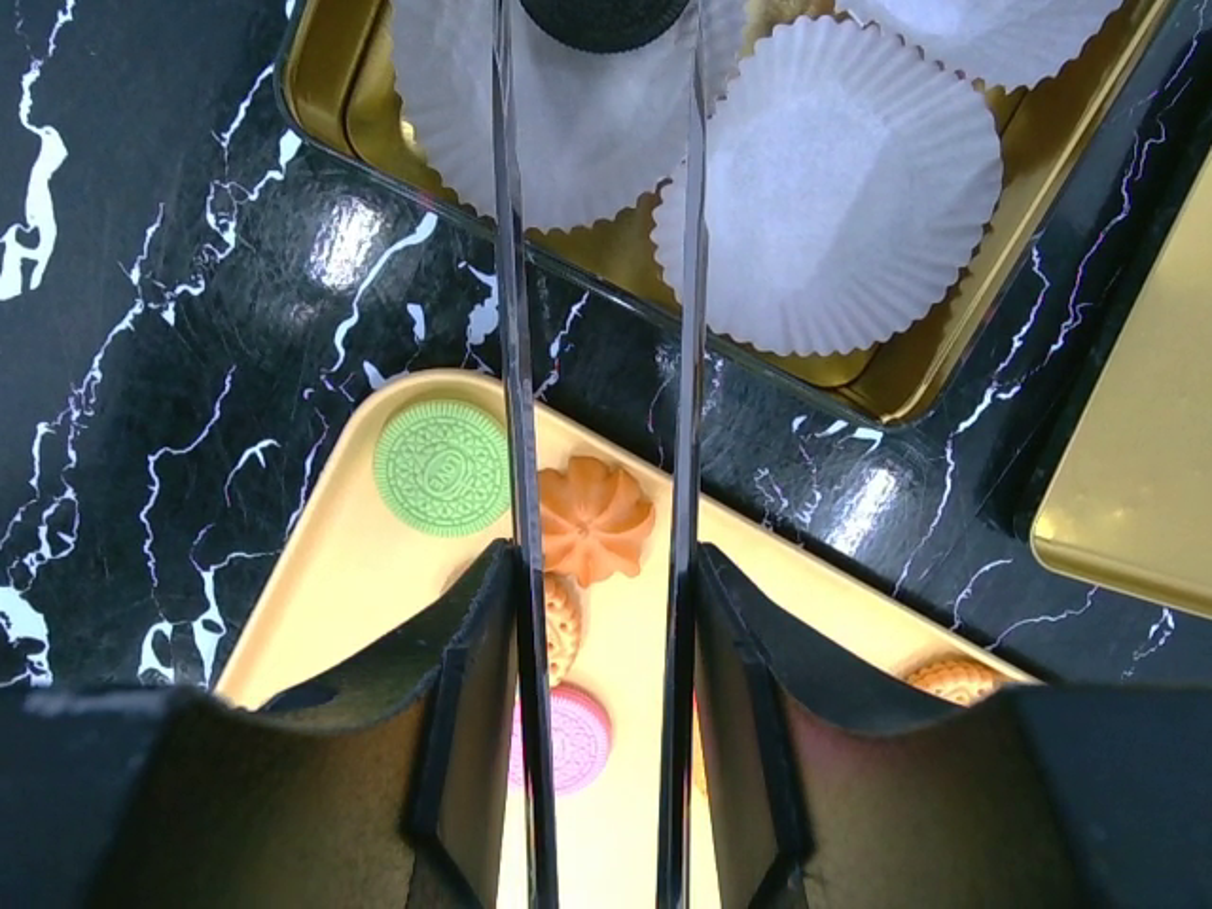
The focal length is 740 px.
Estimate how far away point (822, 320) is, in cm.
21.0
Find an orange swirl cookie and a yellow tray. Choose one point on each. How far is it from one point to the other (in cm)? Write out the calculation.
Orange swirl cookie: at (599, 519), depth: about 22.9 cm
Yellow tray: at (1125, 512), depth: about 25.2 cm
Gap across the image: about 18.0 cm
Depth gap = 25.2 - 22.9 = 2.3 cm
Distance = sqrt(gap across the image^2 + depth gap^2) = sqrt(18.0^2 + 2.3^2) = 18.1 cm
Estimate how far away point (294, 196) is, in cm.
21.1
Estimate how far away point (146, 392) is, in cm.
22.5
